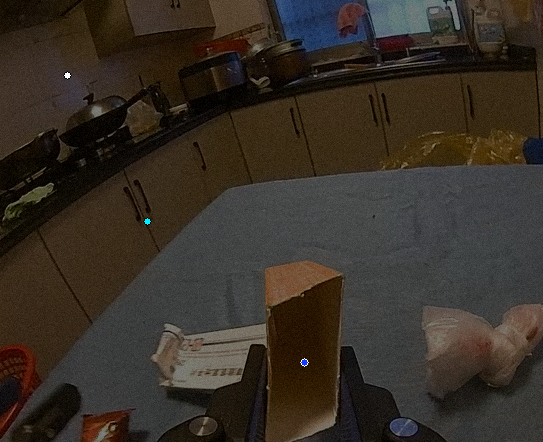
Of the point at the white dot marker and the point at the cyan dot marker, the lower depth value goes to the point at the cyan dot marker.
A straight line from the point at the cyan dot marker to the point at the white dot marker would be 94.4 centimeters long.
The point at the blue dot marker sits 10.1 centimeters from the camera.
